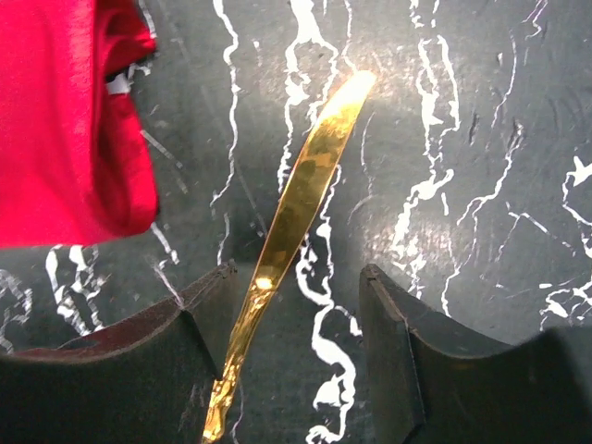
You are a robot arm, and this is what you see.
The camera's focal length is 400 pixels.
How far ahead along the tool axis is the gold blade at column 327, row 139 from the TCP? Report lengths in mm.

78 mm.

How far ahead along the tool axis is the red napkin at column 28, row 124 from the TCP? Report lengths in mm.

67 mm.

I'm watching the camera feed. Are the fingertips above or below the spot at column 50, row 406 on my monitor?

In the photo, the fingertips are above the spot at column 50, row 406.

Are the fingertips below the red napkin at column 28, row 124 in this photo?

Yes.

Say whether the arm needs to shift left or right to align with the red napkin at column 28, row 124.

left

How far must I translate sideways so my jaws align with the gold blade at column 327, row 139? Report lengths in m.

My estimate is 0.015 m to the right.

